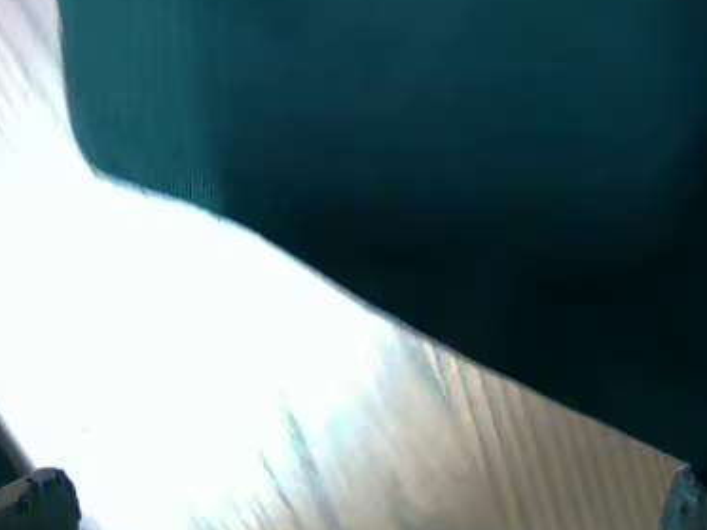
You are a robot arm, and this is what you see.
the point at (567, 453) distance from lens: 24.7 cm
the point at (273, 252) depth estimate: 24.0 cm
lens-to-point at (289, 307) distance: 24.7 cm
estimated depth of the point at (340, 366): 25.1 cm
the point at (0, 167) depth from viewpoint: 24.8 cm
distance camera to the point at (298, 493): 27.3 cm
the point at (262, 434) z distance from camera: 26.6 cm
